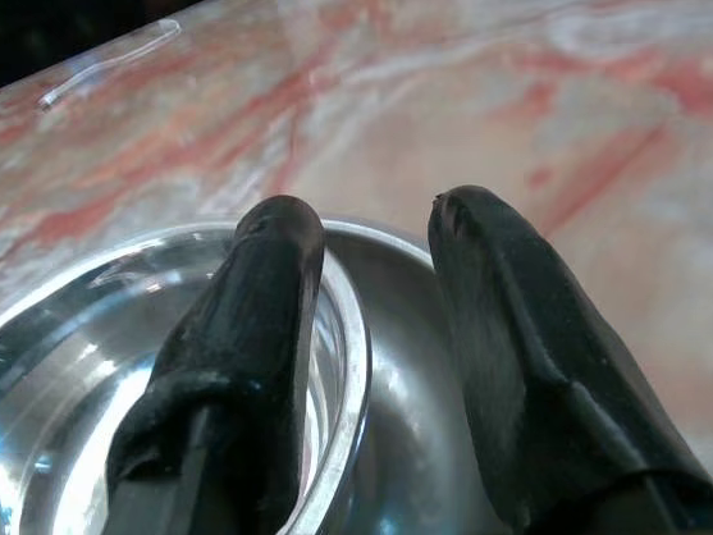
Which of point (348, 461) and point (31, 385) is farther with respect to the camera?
point (31, 385)

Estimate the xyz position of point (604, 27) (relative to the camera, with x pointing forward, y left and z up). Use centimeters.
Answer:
(32.1, -15.6, 15.1)

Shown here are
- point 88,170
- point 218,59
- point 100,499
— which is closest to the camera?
point 100,499

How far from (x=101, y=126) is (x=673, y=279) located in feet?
1.57

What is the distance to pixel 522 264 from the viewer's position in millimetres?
69

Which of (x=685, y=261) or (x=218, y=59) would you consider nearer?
(x=685, y=261)

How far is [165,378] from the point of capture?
6.3cm

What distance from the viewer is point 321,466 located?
116 mm

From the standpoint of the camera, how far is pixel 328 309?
0.14 metres

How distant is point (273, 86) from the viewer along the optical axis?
1.365 ft

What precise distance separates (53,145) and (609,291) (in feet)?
1.61

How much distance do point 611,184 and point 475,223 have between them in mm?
150

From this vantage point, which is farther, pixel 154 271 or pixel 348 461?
pixel 154 271

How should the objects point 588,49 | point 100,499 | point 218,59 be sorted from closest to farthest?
point 100,499 → point 588,49 → point 218,59

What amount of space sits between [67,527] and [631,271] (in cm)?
19.0

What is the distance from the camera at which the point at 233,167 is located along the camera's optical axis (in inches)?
12.50

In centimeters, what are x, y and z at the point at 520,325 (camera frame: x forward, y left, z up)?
(6.1, -1.9, -0.7)

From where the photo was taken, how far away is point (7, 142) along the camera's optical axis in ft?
1.73

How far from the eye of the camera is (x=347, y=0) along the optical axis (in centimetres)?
54.6

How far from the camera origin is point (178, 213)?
0.952ft

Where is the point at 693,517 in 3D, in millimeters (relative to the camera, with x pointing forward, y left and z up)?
(62, -40, -30)

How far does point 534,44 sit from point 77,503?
34.1 cm

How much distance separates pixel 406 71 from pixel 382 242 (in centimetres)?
22.2
